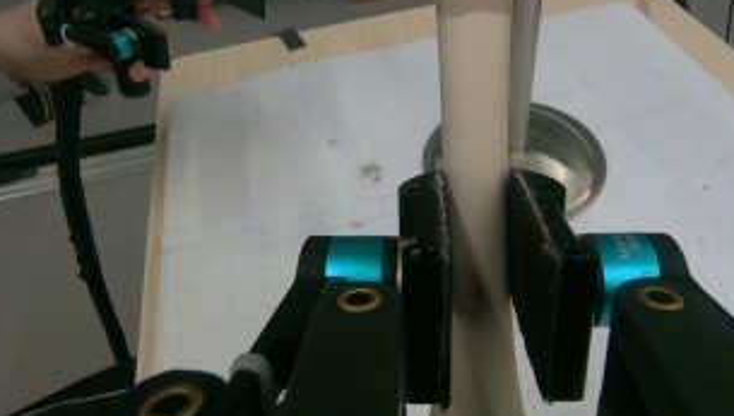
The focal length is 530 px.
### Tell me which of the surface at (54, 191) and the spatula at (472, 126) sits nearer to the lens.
The closer one is the spatula at (472, 126).

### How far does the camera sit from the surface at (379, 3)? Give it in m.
Roughly 1.859 meters.

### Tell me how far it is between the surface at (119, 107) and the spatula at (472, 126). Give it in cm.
About 171.9 centimeters apart.

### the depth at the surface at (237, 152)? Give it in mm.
Close to 471 millimeters.

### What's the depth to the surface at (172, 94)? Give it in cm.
The depth is 55.2 centimeters.

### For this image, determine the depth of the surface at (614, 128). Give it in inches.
16.9 inches or so.

